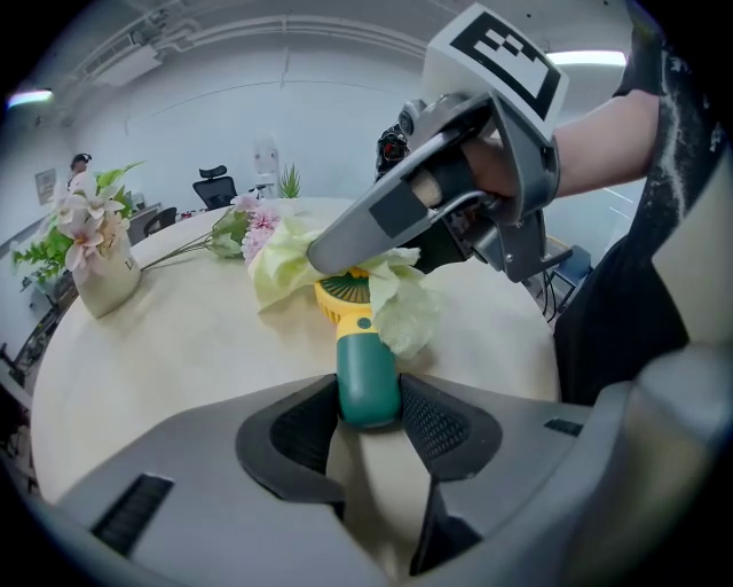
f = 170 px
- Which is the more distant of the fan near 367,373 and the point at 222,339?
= point at 222,339
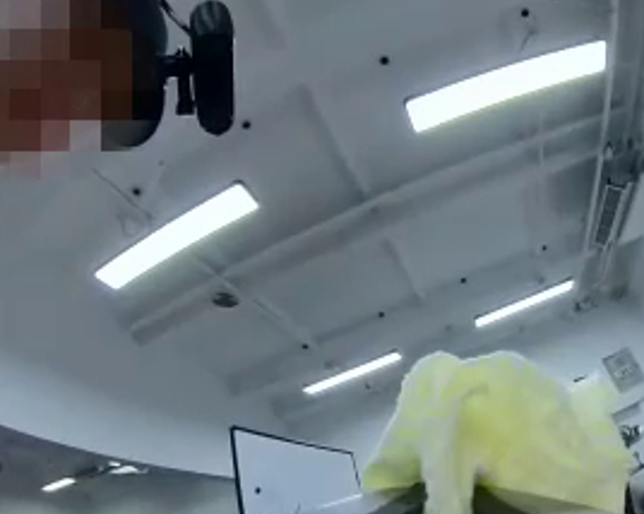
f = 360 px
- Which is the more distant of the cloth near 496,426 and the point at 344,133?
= point at 344,133
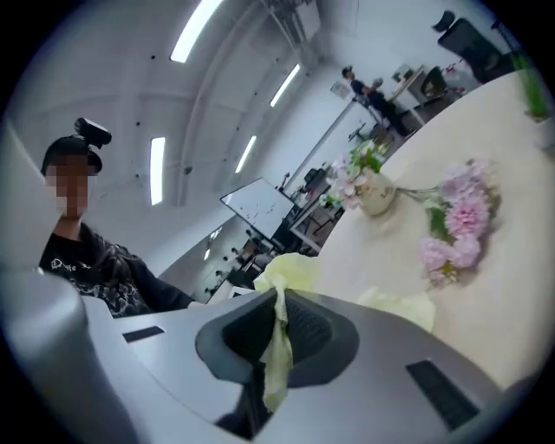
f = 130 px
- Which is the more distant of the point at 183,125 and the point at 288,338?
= point at 183,125
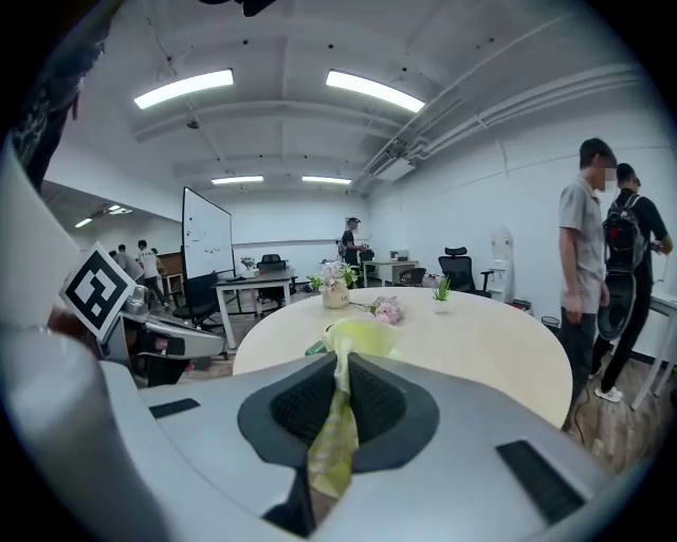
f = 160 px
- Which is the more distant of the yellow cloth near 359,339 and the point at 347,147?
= point at 347,147
